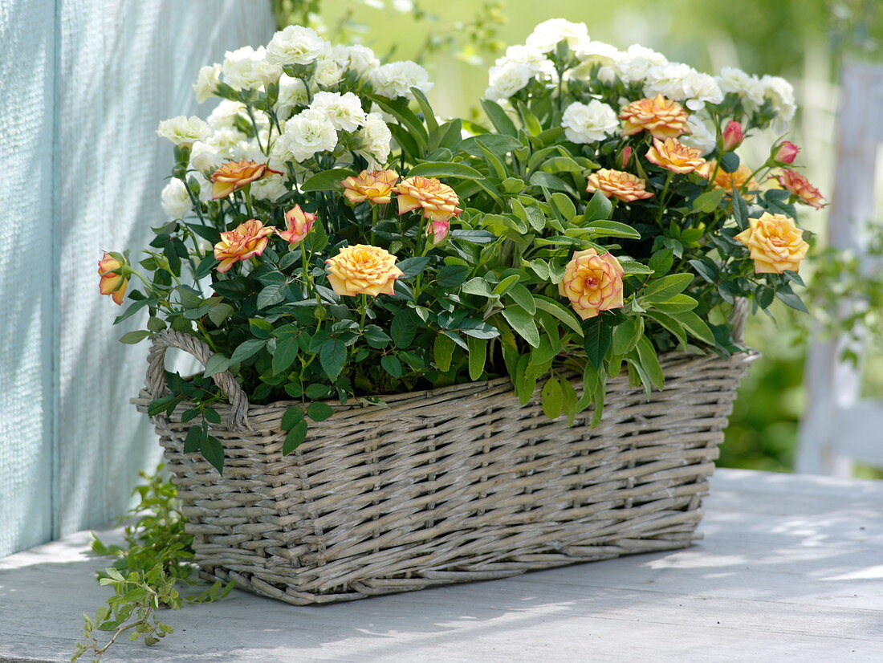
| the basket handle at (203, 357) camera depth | 85.4 cm |
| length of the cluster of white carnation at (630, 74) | 22.4 cm |
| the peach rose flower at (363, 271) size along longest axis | 4.7 cm |
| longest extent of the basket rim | 43.3 cm |
